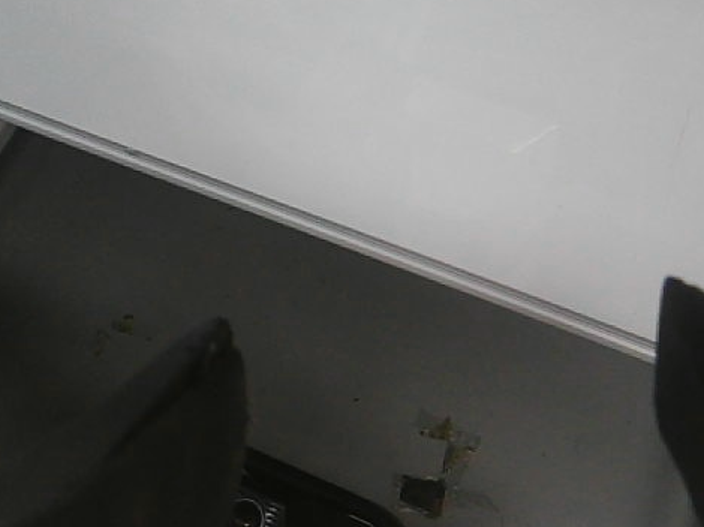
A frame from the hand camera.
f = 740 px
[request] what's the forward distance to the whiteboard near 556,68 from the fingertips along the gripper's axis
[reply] 28.5 cm
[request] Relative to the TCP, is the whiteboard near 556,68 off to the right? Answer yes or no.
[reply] yes
